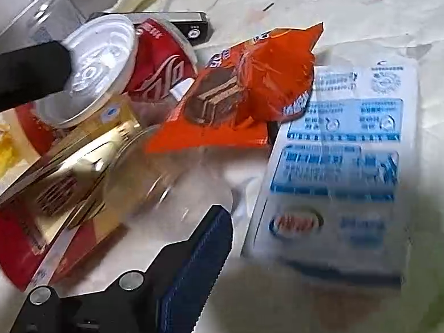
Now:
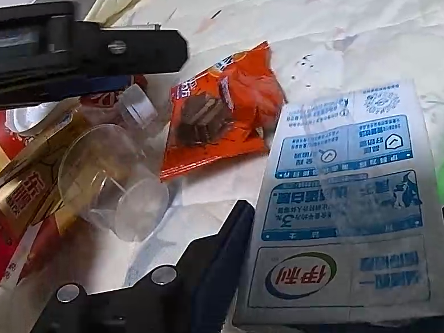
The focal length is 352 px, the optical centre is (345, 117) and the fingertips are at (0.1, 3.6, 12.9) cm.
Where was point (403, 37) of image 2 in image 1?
out of view
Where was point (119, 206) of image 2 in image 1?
[158, 209]
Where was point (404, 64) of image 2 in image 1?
out of view
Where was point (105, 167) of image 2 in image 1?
[157, 168]
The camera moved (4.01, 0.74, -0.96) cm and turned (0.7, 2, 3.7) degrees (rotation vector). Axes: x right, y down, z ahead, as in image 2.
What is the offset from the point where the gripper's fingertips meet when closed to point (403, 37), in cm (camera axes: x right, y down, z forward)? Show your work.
In image 1: out of view, so can't triangulate
Depth: about 23.8 cm
Right of the camera: about 4.0 cm
Down from the camera: about -5.6 cm
From the fingertips = (right, down, depth) - fingertips = (4.0, -5.6, 23.8) - (0.1, 3.6, 12.9) = (3.9, -9.2, 10.9) cm
Between the fingers? no
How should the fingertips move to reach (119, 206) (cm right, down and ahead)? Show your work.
In image 1: (158, 209)
Lens distortion: too large to triangulate
Depth: about 16.4 cm
Right of the camera: about -12.7 cm
Down from the camera: about 5.0 cm
From the fingertips = (right, down, depth) - fingertips = (-12.7, 5.0, 16.4) - (0.1, 3.6, 12.9) = (-12.8, 1.4, 3.5) cm
Between the fingers? no
